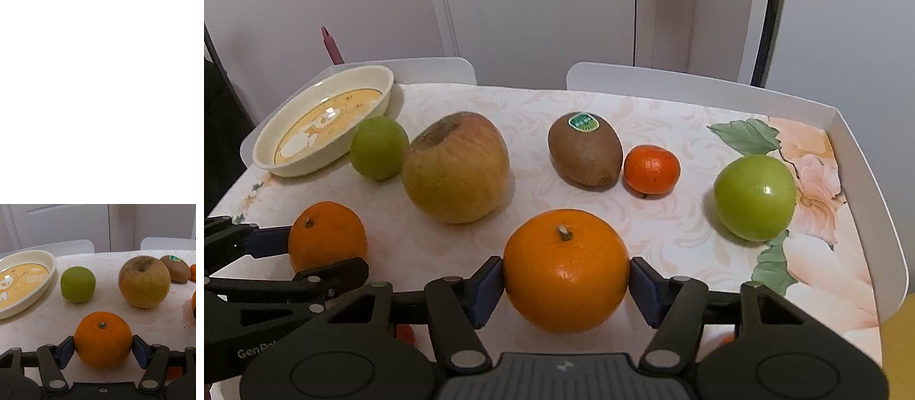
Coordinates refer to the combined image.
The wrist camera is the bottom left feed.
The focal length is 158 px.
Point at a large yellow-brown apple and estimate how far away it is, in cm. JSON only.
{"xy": [144, 281], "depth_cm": 18.2}
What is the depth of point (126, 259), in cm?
32.1
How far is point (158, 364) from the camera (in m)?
0.077
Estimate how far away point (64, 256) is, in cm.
33.7
